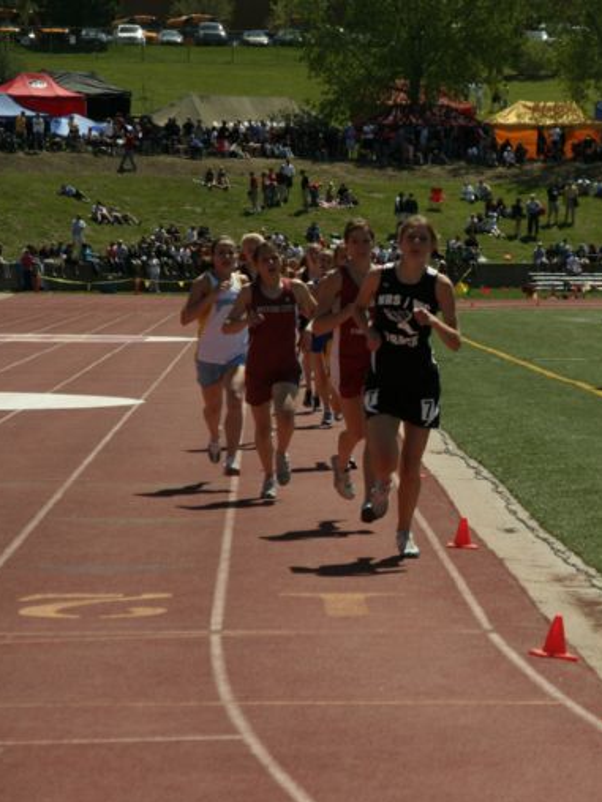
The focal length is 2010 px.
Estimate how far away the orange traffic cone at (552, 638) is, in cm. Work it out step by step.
Opposite edges: (530, 655), (576, 655)
Physical span: about 21.6 cm
Span in pixels = 576 - 530 = 46 px
Depth = focal length * physical span / span in pixels = 2010 * 21.6 / 46 = 943.8 cm
